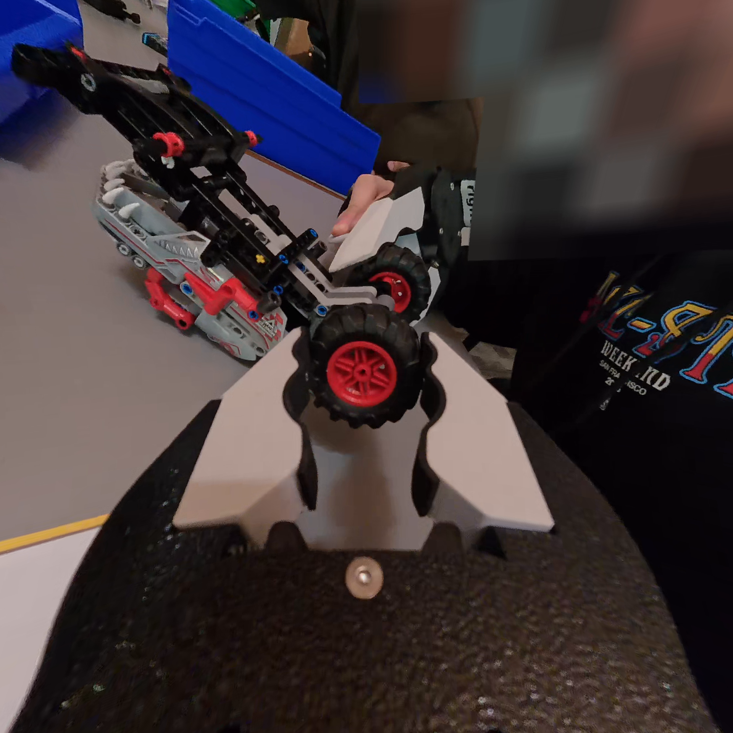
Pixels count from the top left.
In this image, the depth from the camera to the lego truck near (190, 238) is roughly 149 mm.
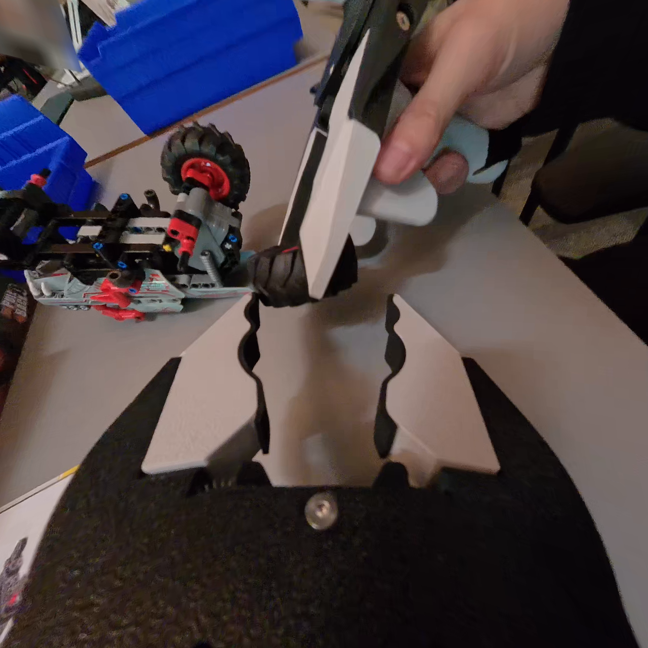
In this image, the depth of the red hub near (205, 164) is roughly 179 mm.
